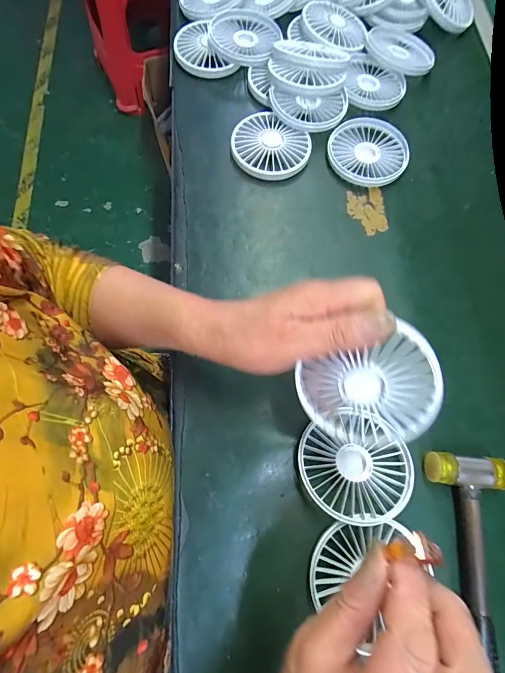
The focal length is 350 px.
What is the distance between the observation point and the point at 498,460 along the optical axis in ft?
0.93

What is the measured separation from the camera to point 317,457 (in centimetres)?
28.4

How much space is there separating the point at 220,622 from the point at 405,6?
71.9 centimetres

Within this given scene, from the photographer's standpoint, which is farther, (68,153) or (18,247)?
(68,153)

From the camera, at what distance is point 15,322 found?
7.11 inches

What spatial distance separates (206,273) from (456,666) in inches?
12.32

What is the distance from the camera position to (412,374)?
21.0 centimetres

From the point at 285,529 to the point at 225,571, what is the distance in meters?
0.06

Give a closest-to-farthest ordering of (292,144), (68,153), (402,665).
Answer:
1. (402,665)
2. (292,144)
3. (68,153)

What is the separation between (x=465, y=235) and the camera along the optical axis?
0.37 meters

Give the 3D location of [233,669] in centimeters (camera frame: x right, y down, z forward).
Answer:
(-1.4, 23.7, 24.8)

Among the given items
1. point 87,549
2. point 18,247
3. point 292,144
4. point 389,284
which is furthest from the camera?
point 292,144

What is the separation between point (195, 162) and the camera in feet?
1.27

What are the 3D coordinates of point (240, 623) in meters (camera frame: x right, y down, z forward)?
(-0.009, 0.211, 0.257)

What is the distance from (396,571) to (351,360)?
110mm

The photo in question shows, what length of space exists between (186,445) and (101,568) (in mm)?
121

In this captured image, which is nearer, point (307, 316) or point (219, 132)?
point (307, 316)

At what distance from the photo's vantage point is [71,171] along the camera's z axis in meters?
1.23

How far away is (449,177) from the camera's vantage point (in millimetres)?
396

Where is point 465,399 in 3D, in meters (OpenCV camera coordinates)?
(0.192, 0.057, 0.315)

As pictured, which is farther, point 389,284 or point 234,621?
point 389,284

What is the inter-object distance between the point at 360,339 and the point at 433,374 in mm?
49

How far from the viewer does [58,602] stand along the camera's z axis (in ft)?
0.51
